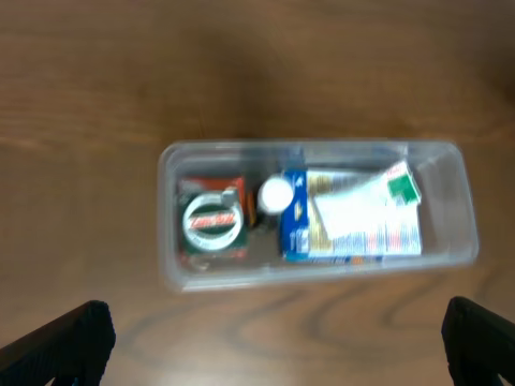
How far should the jaws open to grab the white cap at 275,195? Give it in centimeters.
=> about 3.1 centimetres
i need the depth for the container at 450,161
Give it in centimeters.
=> about 39.0 centimetres
Depth of the packet at 358,219 from the viewer? Give it in centimeters.
=> about 38.5 centimetres
